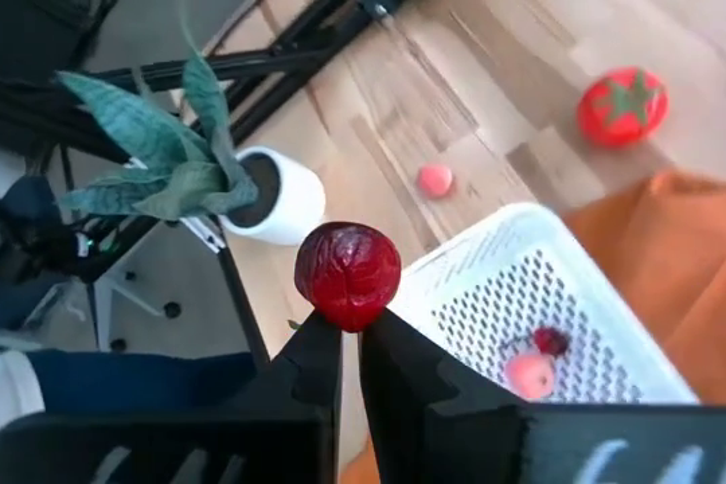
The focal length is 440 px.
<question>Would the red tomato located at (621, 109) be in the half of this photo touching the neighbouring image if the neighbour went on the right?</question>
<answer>yes</answer>
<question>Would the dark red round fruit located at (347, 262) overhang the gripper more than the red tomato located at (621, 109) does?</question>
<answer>no</answer>
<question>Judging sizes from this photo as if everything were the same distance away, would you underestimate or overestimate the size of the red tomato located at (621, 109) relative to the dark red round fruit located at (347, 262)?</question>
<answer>underestimate</answer>
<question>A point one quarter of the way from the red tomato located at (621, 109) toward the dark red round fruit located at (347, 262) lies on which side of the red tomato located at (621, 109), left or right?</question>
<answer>left</answer>
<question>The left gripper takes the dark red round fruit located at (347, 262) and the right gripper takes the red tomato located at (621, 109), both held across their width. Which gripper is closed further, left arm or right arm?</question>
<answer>left arm</answer>
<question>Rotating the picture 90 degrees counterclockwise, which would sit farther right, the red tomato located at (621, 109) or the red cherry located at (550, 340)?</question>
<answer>the red cherry</answer>
